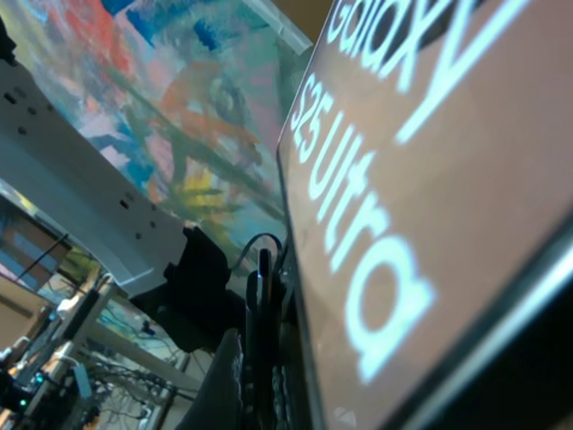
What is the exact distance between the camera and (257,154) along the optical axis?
3.429 feet

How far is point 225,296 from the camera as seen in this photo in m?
0.358

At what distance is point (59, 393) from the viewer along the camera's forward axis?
1.288 metres

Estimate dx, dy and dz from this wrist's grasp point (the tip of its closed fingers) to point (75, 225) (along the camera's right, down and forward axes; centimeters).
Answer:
(-14.7, -2.7, 17.9)

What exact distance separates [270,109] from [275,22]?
0.718ft

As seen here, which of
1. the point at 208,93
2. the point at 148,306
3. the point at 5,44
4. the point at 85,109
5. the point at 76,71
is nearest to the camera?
the point at 5,44

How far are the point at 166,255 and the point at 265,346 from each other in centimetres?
25.1

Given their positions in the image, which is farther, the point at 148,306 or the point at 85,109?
the point at 85,109

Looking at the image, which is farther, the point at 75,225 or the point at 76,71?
the point at 76,71

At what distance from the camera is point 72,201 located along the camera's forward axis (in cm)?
26.4

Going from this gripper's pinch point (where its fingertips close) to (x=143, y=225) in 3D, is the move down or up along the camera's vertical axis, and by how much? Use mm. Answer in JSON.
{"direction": "up", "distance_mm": 26}

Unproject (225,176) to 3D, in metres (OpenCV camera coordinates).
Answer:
(-0.187, -0.117, 1.160)

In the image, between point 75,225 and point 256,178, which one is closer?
point 75,225

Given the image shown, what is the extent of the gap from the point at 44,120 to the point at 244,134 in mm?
767

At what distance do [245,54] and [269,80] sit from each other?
76mm

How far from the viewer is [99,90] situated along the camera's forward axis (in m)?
1.044

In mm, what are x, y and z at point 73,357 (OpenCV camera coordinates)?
(-753, 506, 1300)

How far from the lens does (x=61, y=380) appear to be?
1279mm

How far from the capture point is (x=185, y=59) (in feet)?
2.891

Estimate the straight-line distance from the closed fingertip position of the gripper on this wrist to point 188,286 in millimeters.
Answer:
246

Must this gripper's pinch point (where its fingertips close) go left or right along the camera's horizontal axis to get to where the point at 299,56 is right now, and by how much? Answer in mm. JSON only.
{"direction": "right", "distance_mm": 34}

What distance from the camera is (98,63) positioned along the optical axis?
3.189 feet

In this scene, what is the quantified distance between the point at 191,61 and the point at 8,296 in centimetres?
366.0

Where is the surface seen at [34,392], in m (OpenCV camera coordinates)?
(-0.838, 0.591, 1.206)

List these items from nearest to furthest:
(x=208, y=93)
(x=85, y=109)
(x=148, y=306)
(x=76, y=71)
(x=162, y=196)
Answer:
(x=148, y=306) < (x=208, y=93) < (x=76, y=71) < (x=85, y=109) < (x=162, y=196)

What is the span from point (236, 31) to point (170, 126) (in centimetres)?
38.3

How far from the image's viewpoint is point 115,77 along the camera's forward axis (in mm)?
991
